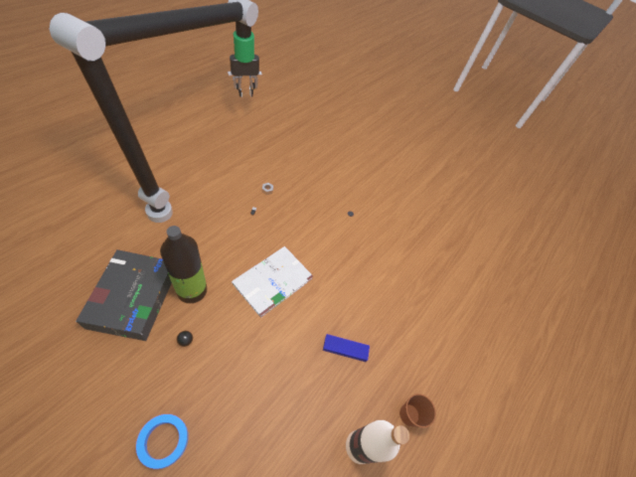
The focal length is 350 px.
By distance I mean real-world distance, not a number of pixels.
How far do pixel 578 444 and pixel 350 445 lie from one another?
0.67 metres

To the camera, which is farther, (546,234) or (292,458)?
(546,234)

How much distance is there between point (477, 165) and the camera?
1.60m

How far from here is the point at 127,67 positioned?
5.248 feet

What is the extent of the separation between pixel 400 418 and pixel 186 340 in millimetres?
612

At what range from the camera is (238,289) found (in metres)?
1.07

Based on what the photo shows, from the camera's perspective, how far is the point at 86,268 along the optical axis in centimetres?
104.5

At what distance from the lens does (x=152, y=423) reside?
0.83 m

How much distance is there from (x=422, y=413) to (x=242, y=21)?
3.975ft

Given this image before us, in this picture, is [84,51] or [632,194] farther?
[632,194]

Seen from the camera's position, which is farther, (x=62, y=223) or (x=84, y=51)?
(x=62, y=223)

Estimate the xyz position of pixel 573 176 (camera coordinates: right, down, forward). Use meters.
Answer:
(1.208, -0.293, 1.665)

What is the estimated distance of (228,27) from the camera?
6.313 ft

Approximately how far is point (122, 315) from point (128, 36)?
0.66m

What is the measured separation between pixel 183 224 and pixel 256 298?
0.37m

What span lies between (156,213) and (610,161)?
2124 mm

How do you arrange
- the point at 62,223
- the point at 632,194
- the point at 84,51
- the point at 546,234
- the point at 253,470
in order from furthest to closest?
1. the point at 632,194
2. the point at 546,234
3. the point at 62,223
4. the point at 253,470
5. the point at 84,51

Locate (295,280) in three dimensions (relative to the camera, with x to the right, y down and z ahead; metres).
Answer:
(-0.071, 0.133, 1.114)

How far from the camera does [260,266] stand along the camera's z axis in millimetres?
1123

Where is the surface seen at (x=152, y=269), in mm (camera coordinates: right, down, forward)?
(-474, 90, 1010)

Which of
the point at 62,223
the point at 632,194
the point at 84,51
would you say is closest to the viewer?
the point at 84,51

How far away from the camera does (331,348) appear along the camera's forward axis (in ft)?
3.30

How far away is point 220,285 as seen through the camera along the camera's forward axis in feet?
3.55
